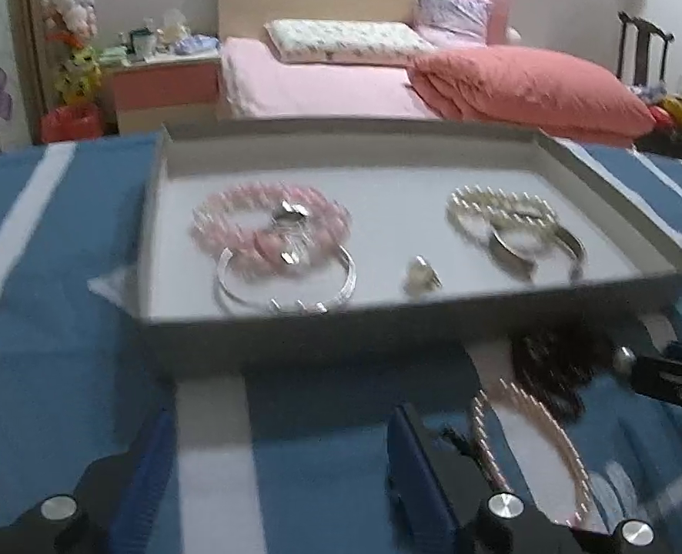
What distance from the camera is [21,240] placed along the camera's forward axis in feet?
0.809

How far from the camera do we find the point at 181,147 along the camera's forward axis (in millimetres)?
318

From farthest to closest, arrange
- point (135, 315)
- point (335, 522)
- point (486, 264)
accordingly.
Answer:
1. point (486, 264)
2. point (135, 315)
3. point (335, 522)

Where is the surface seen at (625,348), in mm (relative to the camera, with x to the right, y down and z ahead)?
(150, 35, 214)

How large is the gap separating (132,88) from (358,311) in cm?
189.3

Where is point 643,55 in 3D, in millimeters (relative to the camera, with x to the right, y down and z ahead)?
(1747, -1253, 2053)

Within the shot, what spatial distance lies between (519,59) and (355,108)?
53.1 centimetres

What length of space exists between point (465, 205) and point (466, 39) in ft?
6.955

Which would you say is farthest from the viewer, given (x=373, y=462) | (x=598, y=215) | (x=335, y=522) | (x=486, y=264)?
(x=598, y=215)

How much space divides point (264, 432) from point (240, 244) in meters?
0.109

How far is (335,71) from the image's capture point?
5.366ft

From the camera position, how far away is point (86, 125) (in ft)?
5.391

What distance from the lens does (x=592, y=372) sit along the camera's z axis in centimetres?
21.1

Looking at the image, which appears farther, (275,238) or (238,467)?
(275,238)

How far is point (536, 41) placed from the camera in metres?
2.373

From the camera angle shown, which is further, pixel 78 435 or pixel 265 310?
pixel 265 310

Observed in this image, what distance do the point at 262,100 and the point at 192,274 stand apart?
1226mm

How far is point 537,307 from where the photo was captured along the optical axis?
0.210 meters

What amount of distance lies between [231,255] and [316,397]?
97 millimetres

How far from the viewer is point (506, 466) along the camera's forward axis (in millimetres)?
170

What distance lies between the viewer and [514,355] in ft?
0.700

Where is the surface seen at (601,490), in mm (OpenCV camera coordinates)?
(112, 86, 162)

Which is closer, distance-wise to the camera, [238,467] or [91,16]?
[238,467]
